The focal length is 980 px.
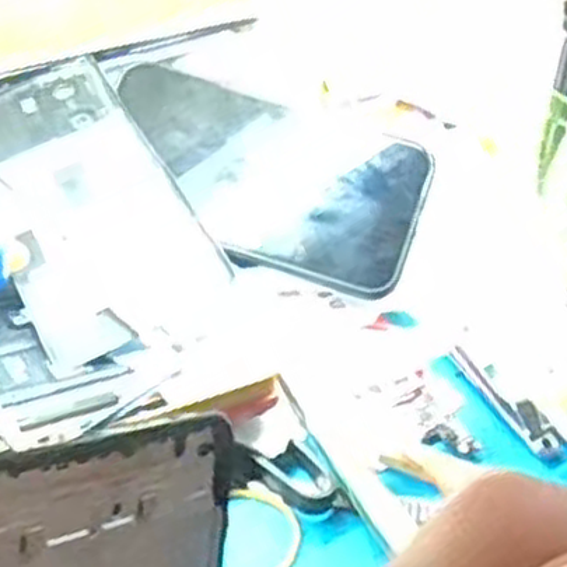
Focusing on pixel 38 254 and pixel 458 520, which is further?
pixel 38 254

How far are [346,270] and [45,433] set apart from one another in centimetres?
15.2

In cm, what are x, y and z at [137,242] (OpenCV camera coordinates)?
(-5.8, -1.6, 39.3)

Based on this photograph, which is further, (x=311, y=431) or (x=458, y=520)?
(x=311, y=431)

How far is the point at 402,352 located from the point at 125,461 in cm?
23.4

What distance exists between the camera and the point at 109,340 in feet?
1.173

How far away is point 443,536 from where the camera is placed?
0.134 meters

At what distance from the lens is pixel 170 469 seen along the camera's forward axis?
0.195 m

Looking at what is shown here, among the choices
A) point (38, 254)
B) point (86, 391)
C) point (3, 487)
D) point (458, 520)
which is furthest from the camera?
point (38, 254)

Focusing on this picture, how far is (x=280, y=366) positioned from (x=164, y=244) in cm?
6.9

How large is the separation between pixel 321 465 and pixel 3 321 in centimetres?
13.0

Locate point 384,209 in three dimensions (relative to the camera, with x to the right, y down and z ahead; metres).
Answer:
(0.043, -0.031, 0.415)

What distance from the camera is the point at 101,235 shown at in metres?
0.391

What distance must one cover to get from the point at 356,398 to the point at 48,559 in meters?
0.221

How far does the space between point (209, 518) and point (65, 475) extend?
1.65 inches

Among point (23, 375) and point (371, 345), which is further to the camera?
point (371, 345)

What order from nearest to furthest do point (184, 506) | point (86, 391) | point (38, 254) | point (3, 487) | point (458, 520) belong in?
point (458, 520)
point (3, 487)
point (184, 506)
point (86, 391)
point (38, 254)

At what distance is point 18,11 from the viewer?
0.274 metres

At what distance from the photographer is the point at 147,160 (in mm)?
412

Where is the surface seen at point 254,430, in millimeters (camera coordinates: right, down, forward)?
(-11, 53, 356)

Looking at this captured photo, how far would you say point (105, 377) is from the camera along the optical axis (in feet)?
1.127

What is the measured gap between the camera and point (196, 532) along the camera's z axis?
203mm

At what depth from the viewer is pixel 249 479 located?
35.3cm
